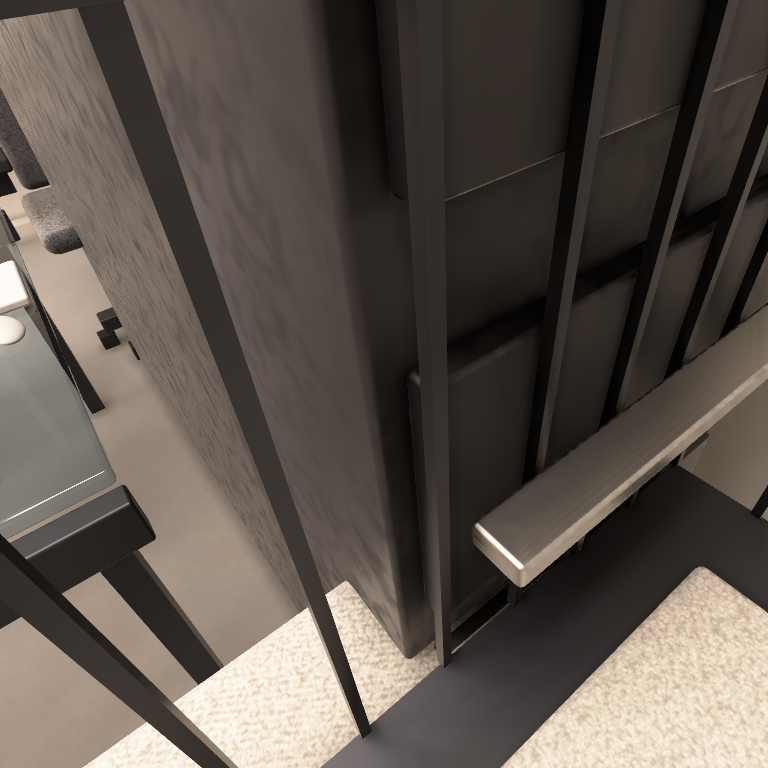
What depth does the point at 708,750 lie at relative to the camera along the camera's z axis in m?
0.335

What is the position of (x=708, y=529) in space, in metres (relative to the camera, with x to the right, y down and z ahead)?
(0.288, 0.129, 0.465)

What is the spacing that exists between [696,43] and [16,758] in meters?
1.458

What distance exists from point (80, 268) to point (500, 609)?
9.235ft

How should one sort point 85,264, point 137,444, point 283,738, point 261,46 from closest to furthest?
point 261,46
point 283,738
point 137,444
point 85,264

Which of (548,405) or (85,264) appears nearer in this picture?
(548,405)

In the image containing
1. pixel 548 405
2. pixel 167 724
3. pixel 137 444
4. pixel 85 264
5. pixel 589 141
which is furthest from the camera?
pixel 85 264

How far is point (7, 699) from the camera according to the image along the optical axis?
1108 mm

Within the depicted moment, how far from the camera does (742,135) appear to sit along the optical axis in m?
0.321

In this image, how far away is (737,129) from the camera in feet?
1.029

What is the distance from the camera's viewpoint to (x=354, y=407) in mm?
256

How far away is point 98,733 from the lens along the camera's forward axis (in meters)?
1.043

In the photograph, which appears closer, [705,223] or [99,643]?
[99,643]

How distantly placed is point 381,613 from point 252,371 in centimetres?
22.3

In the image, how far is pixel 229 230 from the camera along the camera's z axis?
11.51 inches

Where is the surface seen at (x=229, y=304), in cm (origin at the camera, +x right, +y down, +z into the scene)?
(-11.0, -5.7, 37.4)

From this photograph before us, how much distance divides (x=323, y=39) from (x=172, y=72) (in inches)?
5.66

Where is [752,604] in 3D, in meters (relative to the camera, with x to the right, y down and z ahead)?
(0.281, 0.168, 0.400)

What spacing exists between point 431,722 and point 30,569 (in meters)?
0.323

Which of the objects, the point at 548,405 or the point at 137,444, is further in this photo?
the point at 137,444

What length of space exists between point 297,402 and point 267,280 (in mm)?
93

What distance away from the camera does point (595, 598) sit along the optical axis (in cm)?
42.9

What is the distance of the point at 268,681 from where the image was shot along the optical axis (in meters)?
0.428
